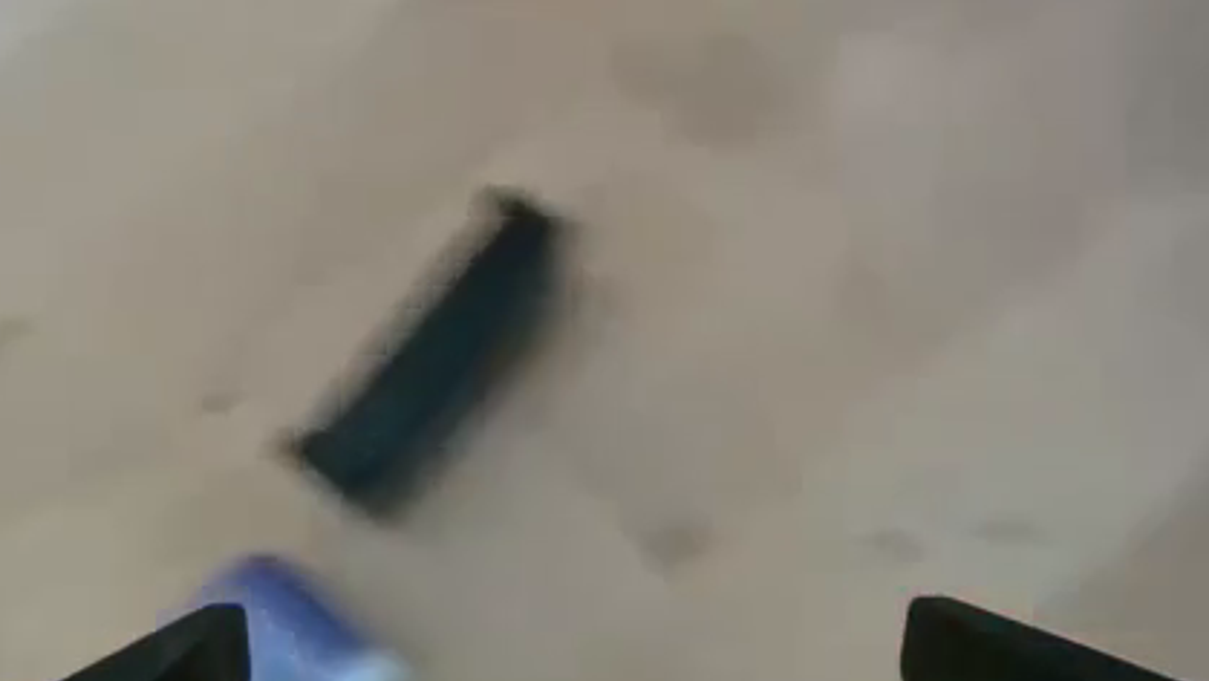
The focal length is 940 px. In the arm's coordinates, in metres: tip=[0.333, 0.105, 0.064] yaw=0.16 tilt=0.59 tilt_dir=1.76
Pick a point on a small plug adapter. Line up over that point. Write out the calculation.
Small plug adapter: pixel (295, 673)
Spot straight below the gripper: (549, 656)
Offset right in the image: about -0.043 m
Offset up in the image: about -0.004 m
Image right, in the arm's axes = (cos(yaw), sin(yaw)) = (cos(0.16), sin(0.16)) = (0.987, 0.159)
Image up, in the arm's axes = (-sin(yaw), cos(yaw)) = (-0.159, 0.987)
Move = offset right * image right + offset up * image up = -0.043 * (0.987, 0.159) + (-0.004) * (-0.159, 0.987) = (-0.042, -0.011) m
Goal = tip + move = (0.333, 0.105) + (-0.042, -0.011) = (0.291, 0.094) m
Length of the move = sqrt((-0.042)^2 + (-0.011)^2) = 0.043 m
Already lined up (within 0.02 m)? 0.043 >= 0.02, so no
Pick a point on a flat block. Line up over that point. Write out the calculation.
Flat block: pixel (431, 396)
Spot straight below the gripper: (549, 656)
Offset right in the image: about -0.020 m
Offset up in the image: about 0.043 m
Image right, in the arm's axes = (cos(yaw), sin(yaw)) = (cos(0.16), sin(0.16)) = (0.987, 0.159)
Image up, in the arm's axes = (-sin(yaw), cos(yaw)) = (-0.159, 0.987)
Move = offset right * image right + offset up * image up = -0.020 * (0.987, 0.159) + 0.043 * (-0.159, 0.987) = (-0.027, 0.039) m
Goal = tip + move = (0.333, 0.105) + (-0.027, 0.039) = (0.306, 0.144) m
Length of the move = sqrt((-0.027)^2 + 0.039^2) = 0.047 m
Already lined up (within 0.02 m)? 0.047 >= 0.02, so no
